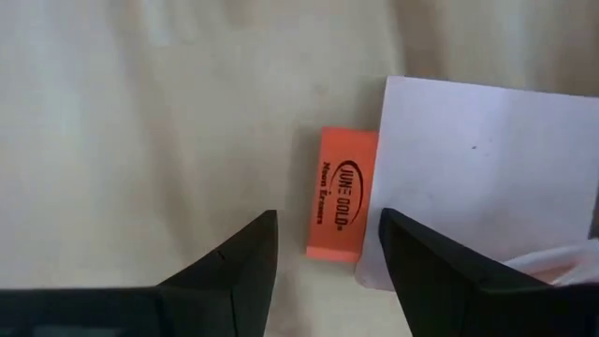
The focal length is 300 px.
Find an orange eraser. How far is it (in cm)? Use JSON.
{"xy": [348, 145], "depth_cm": 9.4}
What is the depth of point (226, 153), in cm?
9.9
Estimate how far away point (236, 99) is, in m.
0.096
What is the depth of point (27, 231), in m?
0.106
